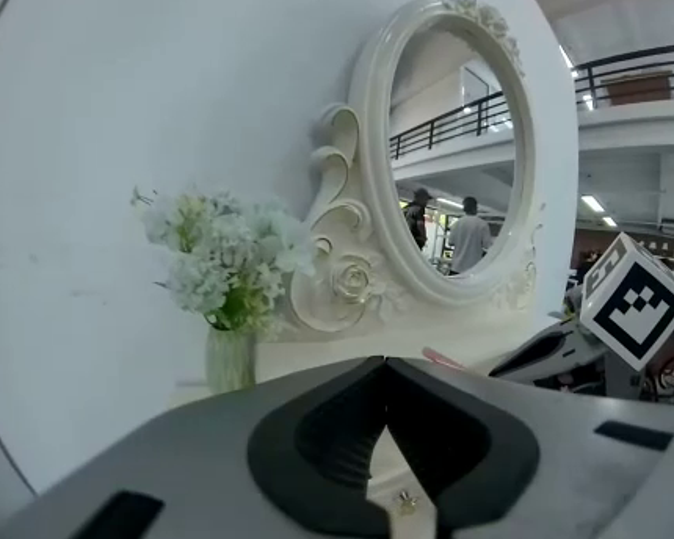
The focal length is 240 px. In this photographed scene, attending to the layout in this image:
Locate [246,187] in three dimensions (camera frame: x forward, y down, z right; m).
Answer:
(0.312, -0.109, -0.126)

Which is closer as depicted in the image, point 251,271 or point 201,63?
point 251,271

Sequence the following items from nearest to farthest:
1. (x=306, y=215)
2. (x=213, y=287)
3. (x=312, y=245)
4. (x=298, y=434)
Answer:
(x=298, y=434)
(x=213, y=287)
(x=312, y=245)
(x=306, y=215)

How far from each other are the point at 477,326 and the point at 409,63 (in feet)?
1.780

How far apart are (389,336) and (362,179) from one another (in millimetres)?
253

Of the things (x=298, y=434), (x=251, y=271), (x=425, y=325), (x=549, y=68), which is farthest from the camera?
(x=549, y=68)

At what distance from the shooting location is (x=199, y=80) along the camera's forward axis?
252 millimetres

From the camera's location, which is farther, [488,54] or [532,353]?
[488,54]

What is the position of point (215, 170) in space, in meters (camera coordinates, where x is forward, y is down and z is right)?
(0.293, -0.128, -0.166)

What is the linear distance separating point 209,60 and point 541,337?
538 millimetres

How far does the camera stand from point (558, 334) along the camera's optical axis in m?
0.172

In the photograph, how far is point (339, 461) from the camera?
0.263 feet

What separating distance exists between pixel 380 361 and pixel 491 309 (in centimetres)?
51.5

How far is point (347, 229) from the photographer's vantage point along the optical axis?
1.051 feet

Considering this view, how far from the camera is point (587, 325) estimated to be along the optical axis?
11.0 cm

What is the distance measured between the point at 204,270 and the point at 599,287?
285mm

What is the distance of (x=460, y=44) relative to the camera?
1.142 ft

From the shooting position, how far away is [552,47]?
49.4cm

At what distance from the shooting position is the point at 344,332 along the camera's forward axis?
1.161 ft

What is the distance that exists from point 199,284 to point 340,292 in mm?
191

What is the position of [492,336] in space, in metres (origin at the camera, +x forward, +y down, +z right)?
(0.394, 0.138, 0.296)

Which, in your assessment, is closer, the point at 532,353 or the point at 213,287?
the point at 213,287

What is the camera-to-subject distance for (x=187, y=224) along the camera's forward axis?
7.14 inches
